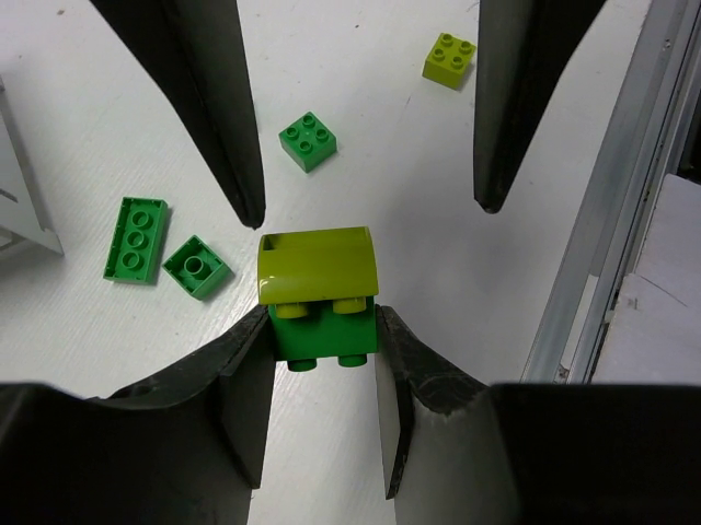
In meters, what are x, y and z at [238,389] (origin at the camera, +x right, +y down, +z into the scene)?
(-0.021, 0.025, 0.088)

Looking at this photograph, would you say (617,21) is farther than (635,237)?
Yes

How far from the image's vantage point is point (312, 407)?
0.950 ft

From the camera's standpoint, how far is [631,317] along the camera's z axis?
297 millimetres

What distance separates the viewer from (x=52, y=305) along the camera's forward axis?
1.024ft

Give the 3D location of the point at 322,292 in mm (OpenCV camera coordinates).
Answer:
(-5, 7, 113)

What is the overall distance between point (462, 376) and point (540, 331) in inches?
9.72

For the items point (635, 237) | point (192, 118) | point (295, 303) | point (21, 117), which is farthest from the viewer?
point (21, 117)

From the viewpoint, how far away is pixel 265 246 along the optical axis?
0.399 feet

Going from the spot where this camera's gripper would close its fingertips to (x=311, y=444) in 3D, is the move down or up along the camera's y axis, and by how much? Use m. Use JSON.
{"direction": "down", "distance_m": 0.101}

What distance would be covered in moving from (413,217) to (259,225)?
0.22 metres

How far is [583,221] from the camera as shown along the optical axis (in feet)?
1.06

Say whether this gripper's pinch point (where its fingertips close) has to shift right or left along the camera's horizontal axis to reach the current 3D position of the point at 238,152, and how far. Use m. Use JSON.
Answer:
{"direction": "left", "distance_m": 0.021}

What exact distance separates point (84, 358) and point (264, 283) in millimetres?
255

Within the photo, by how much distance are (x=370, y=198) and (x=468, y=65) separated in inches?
5.86

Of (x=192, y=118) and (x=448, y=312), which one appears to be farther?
(x=448, y=312)

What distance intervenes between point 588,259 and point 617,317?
0.05 metres

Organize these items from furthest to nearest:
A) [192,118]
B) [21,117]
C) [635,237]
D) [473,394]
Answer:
1. [21,117]
2. [635,237]
3. [192,118]
4. [473,394]

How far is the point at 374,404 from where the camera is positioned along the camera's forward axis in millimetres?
290

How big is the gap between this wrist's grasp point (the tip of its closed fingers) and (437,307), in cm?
17.4

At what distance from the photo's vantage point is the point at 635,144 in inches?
13.43

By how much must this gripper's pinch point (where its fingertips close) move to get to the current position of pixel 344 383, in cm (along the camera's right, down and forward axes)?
(0.7, 6.3, 14.4)

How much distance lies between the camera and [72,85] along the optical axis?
1.196 ft

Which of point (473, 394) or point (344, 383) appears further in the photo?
point (344, 383)

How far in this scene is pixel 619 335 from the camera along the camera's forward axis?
294mm

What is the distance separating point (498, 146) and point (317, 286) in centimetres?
5.7

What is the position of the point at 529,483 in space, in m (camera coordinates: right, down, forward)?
(0.014, 0.017, 0.033)
